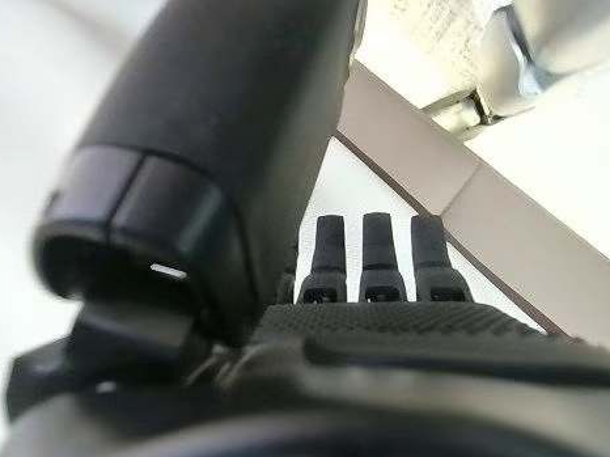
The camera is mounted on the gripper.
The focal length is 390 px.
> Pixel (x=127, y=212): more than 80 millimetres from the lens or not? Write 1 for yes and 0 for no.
0
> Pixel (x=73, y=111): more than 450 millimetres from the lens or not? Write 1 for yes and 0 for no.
0
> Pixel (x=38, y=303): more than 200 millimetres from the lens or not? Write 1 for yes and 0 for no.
1
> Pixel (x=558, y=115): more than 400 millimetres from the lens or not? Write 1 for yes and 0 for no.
1
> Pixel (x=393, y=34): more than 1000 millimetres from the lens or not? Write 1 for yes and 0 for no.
0
